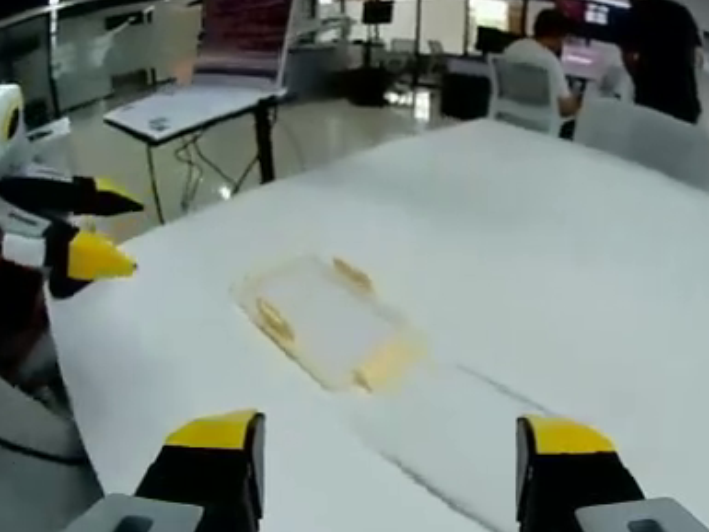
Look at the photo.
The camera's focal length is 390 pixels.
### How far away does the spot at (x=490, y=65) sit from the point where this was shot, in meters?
2.083 meters

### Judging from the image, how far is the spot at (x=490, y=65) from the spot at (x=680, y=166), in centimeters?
165.5 centimeters

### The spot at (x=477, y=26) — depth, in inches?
187.2 inches

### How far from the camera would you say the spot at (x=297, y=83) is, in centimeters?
482.8 centimeters

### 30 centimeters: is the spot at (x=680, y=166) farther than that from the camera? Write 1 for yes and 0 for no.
1

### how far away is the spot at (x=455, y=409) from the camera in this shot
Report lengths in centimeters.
28.3 centimeters

